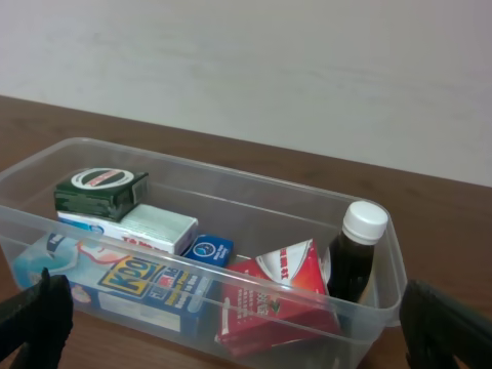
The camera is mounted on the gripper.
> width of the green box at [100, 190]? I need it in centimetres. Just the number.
7.4
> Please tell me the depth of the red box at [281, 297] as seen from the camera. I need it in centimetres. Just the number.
20.3
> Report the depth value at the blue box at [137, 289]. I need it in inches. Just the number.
9.2
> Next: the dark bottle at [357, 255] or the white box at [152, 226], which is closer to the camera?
dark bottle
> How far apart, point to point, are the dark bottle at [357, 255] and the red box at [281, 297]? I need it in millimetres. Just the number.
83
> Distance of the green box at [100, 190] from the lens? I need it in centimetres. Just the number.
29.3
